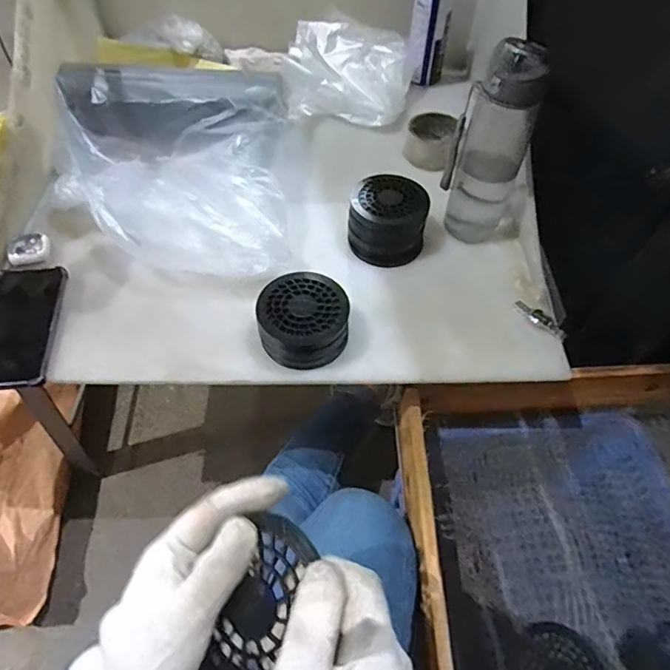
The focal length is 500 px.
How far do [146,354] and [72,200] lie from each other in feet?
0.715

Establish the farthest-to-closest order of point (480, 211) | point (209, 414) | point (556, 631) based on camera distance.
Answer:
point (209, 414) > point (480, 211) > point (556, 631)

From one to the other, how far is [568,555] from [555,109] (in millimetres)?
735

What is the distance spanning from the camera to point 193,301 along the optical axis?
22.91 inches

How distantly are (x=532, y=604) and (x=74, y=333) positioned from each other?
73.3 centimetres

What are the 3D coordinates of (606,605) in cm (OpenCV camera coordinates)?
(40.0, 39.9, 73.8)

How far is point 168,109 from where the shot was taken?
0.673 meters

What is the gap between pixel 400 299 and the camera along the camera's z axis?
62.2 centimetres

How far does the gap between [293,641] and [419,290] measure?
46.0cm

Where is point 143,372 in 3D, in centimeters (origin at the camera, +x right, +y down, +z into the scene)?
(-20.3, 4.0, 53.3)

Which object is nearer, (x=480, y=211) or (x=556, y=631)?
(x=556, y=631)

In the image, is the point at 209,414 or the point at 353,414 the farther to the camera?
the point at 209,414

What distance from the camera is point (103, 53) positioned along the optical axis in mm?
769

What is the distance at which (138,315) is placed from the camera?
56.9 centimetres

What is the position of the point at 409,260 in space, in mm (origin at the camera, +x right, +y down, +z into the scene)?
(96, -96, 649)

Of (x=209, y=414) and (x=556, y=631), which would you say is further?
(x=209, y=414)

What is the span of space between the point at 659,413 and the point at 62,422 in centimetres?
90.6

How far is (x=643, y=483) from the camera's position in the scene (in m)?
0.670

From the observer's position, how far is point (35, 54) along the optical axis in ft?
2.000

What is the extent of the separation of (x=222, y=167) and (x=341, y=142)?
22.5 cm

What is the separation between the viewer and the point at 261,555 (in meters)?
0.282

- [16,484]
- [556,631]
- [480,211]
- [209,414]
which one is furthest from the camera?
[209,414]

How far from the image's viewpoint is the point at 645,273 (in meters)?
0.656
